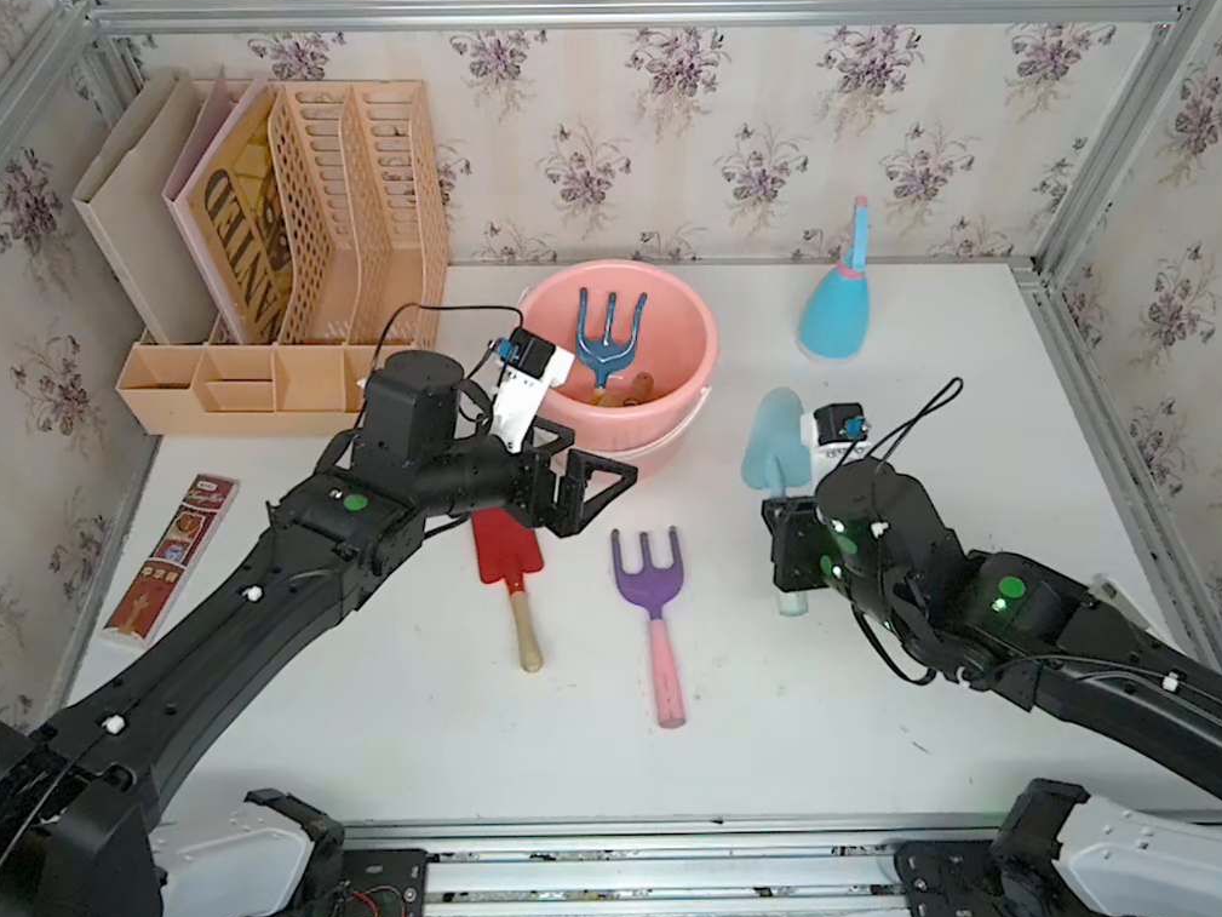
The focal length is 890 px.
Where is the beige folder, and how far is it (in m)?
(122, 199), 0.869 m
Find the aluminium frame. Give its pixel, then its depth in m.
(1124, 422), 1.128 m
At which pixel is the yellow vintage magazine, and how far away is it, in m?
(237, 215), 0.969 m
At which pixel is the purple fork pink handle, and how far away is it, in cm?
(649, 586), 91.5 cm
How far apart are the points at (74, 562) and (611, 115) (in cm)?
80.0
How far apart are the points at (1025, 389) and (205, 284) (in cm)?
97.9
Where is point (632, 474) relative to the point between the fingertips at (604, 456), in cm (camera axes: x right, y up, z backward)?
2.3, -0.9, 4.5
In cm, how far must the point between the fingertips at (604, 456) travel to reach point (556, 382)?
10.1
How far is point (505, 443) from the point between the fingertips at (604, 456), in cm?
10.8
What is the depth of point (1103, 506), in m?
0.997
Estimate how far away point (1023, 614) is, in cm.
53.8
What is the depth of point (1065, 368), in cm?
114.7
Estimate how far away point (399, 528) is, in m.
0.586
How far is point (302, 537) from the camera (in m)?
0.554
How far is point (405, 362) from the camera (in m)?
0.631
